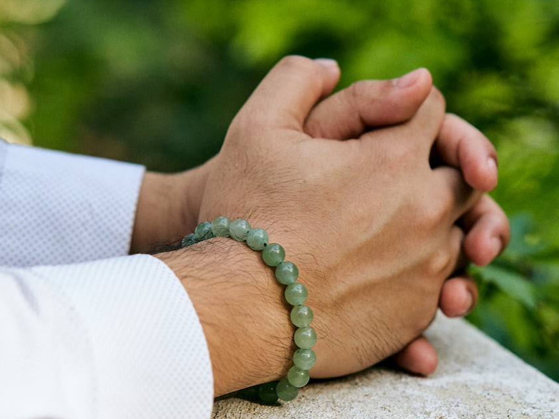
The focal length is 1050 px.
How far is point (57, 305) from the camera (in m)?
0.395
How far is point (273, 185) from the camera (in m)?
0.488
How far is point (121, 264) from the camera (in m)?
0.418
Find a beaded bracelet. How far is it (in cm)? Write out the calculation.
Location: (291, 296)
Endpoints: (239, 220), (303, 385)
Apparent size = √((303 − 239)² + (385 − 220)²) = 177 px
Real size ≈ 7.7 cm
Depth = focal length × real size ÷ apparent size = 1050 × 7.7 ÷ 177 = 45.7 cm
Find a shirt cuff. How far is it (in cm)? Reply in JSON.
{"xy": [139, 355], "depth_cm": 40.0}
